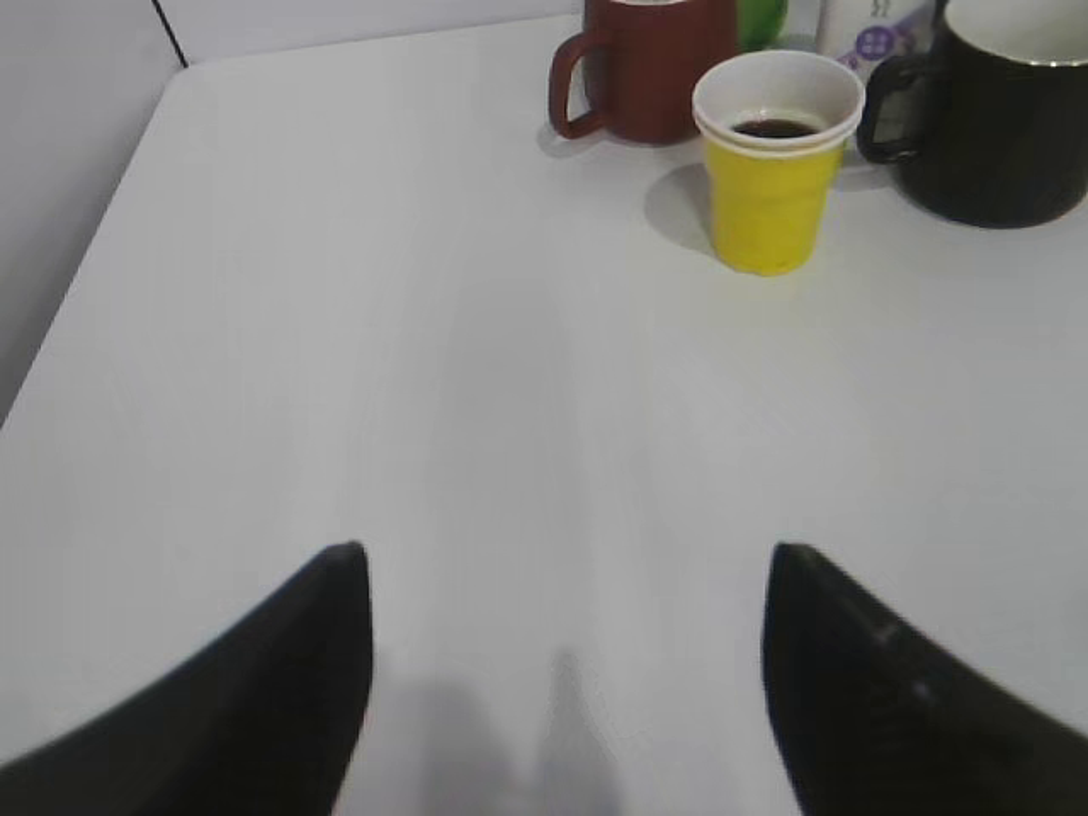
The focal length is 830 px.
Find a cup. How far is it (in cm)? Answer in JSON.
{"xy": [769, 179], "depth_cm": 35.9}
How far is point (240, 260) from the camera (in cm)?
46.1
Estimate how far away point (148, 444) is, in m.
0.379
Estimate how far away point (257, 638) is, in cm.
9.0
